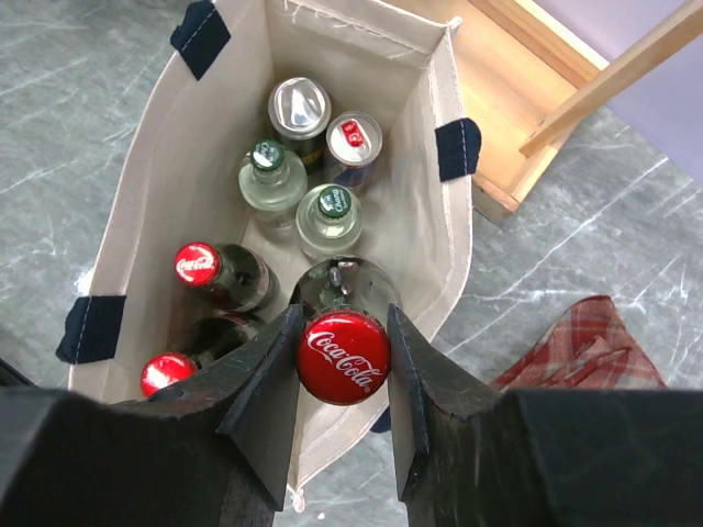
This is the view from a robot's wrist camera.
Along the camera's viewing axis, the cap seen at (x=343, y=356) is 4.8 in out.
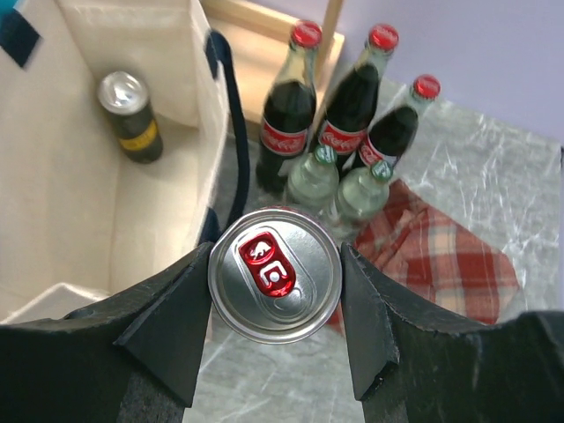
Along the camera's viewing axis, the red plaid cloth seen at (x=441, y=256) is 20.1 in out.
